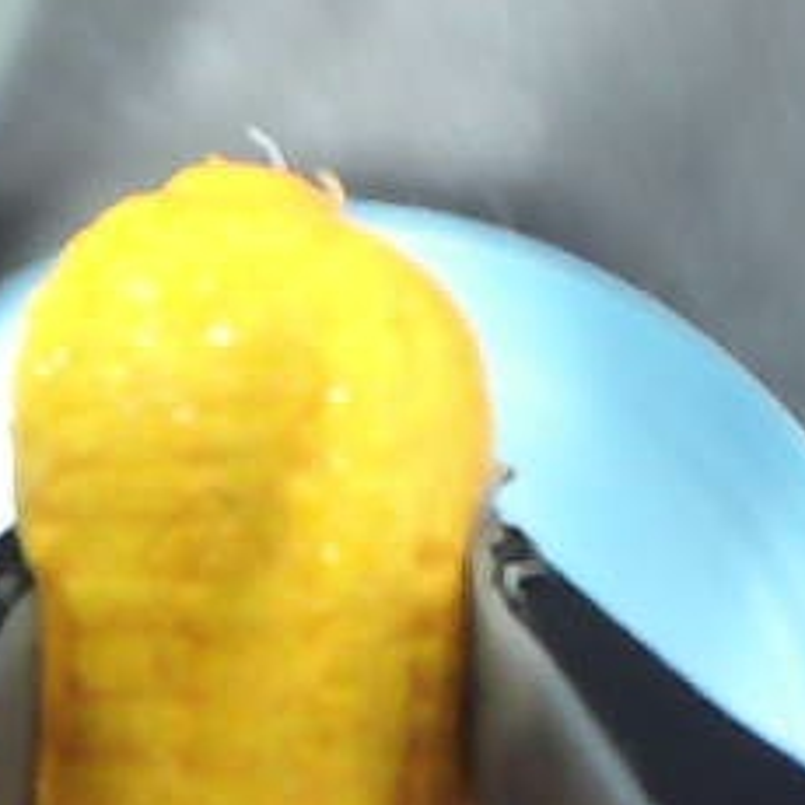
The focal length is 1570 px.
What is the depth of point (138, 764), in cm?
10.8
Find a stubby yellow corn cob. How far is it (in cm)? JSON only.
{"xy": [253, 418], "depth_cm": 11.0}
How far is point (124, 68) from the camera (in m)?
0.30
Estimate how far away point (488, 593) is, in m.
0.12
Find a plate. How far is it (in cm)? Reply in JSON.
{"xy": [673, 491], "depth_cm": 27.2}
